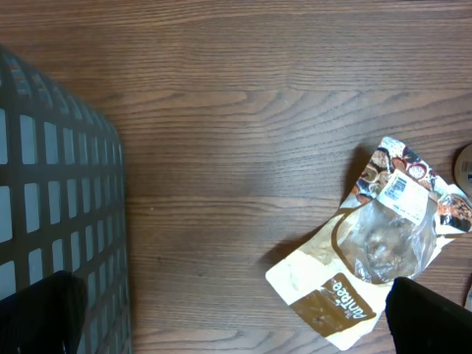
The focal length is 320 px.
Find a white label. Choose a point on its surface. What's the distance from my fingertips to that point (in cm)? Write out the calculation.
Where the fingertips would meet: pixel (230, 291), depth ~ 9.5 cm
White label: pixel (403, 196), depth ~ 32.1 cm
Ahead = object depth - fingertip depth = 32.1 - 9.5 = 22.6 cm
Right of the fingertips ~ 17.3 cm
Down from the fingertips ~ -1.6 cm
Straight-line distance = sqrt(ahead**2 + right**2 + down**2) = sqrt(22.6**2 + 17.3**2 + (-1.6)**2) = 28.5 cm
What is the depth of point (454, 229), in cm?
34.9
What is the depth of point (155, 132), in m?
0.378
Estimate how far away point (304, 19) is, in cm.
36.5
